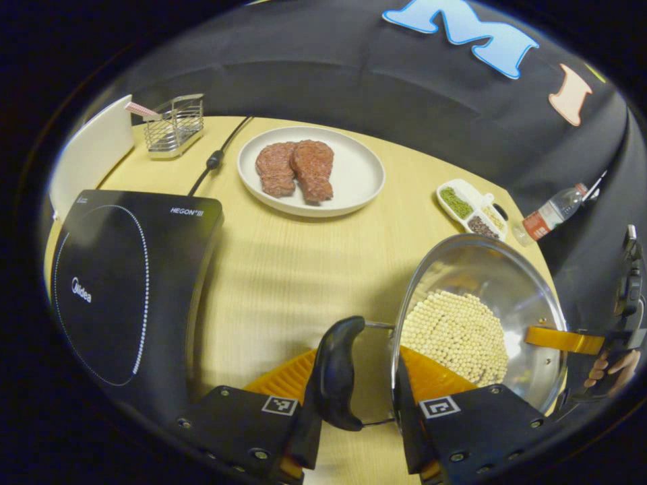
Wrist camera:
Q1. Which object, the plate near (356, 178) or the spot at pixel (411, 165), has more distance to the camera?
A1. The spot at pixel (411, 165).

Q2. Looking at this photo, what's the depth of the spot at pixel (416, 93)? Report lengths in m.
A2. 0.336 metres.

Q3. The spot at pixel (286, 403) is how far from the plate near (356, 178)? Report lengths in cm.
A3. 30.8 centimetres.

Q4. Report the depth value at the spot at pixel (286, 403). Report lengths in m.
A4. 0.064 metres.

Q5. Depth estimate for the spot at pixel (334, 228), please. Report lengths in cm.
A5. 25.1 centimetres.

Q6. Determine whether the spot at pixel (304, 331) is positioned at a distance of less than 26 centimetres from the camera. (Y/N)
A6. Y.

